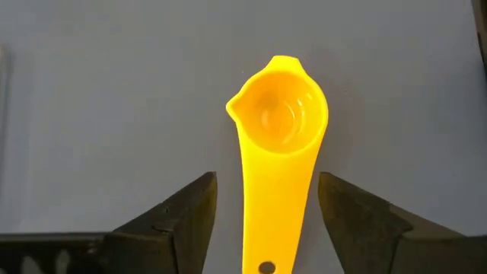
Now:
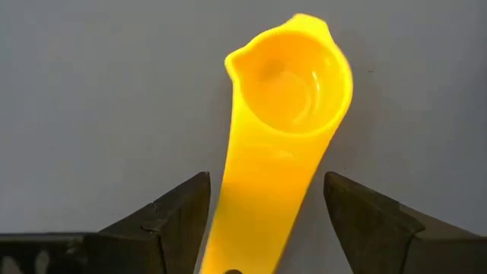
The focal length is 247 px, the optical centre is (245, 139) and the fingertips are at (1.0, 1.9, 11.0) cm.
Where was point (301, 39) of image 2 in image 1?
[281, 76]
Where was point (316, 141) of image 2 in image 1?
[306, 156]
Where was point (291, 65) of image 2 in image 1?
[278, 97]
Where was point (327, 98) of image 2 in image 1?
[309, 120]
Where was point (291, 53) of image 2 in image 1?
[276, 89]
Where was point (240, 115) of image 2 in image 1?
[245, 147]
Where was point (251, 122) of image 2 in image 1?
[255, 151]
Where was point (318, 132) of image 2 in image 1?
[306, 148]
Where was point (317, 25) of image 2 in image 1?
[292, 62]
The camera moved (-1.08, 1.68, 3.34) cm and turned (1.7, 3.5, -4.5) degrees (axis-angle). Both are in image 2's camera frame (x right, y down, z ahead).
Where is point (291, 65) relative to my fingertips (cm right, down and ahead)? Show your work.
Match in image 1: (278, 97)
Lens distortion: small
Without the rotation = (278, 97) rotated by (-1.7, -3.5, 4.5) degrees = (266, 107)
Disparity in y = 107 - 65 = 42 px
Pixels from centre = 107 - 139 = -32 px
Depth = (focal length * move down - pixels from centre * move ahead) / disparity = (247 * 1.68 - (-32) * 3.34) / 42 = (414.96 - (-106.88)) / 42 = 521.84 / 42 = 12.4 cm
Right of the camera = (x - centre x) * depth / focal length = (291 - 245) * 12.4 / 247 = 2.3 cm
Down from the camera = (y - centre y) * depth / focal length = (65 - 139) * 12.4 / 247 = -3.7 cm
From the fingertips = (right, down, depth) - fingertips = (2.3, -3.7, 12.4) - (1.0, 1.9, 11.0) = (1.3, -5.6, 1.4) cm
Between the fingers? no
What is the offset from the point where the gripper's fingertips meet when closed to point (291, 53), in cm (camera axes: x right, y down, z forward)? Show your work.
Match in image 1: (276, 89)
Lens distortion: small
Without the rotation = (276, 89) rotated by (-1.7, -3.5, 4.5) degrees = (264, 99)
Disparity in y = 99 - 53 = 46 px
Pixels from centre = 99 - 139 = -40 px
Depth = (focal length * move down - pixels from centre * move ahead) / disparity = (247 * 1.68 - (-40) * 3.34) / 46 = (414.96 - (-133.6)) / 46 = 548.56 / 46 = 11.9 cm
Right of the camera = (x - centre x) * depth / focal length = (291 - 245) * 11.9 / 247 = 2.2 cm
Down from the camera = (y - centre y) * depth / focal length = (53 - 139) * 11.9 / 247 = -4.1 cm
From the fingertips = (right, down, depth) - fingertips = (2.2, -4.1, 11.9) - (1.0, 1.9, 11.0) = (1.2, -6.0, 0.9) cm
Between the fingers? no
